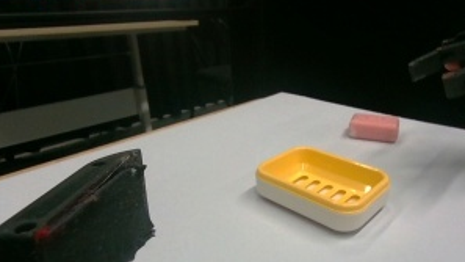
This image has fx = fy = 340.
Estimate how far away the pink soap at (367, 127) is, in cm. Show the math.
Actual span ≈ 7.4 cm
Opposite edges: (349, 126), (398, 129)
Apparent span = sqrt((398 - 349)^2 + (129 - 126)^2) = 49 px
Distance from the camera = focal length * actual span / apparent span = 340 * 7.4 / 49 = 51.3 cm
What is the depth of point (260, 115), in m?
0.665
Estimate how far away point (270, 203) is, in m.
0.375
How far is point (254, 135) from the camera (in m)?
0.563
